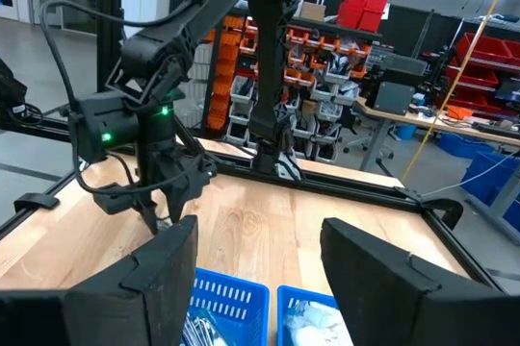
Q1. By how much should the gripper move forward to bring its tips level with the blue basket at [235, 298]?
A1. About 188 mm

Q2. how far left right up down to get on the blue basket at [235, 298]
A2. 1 mm left, 204 mm down

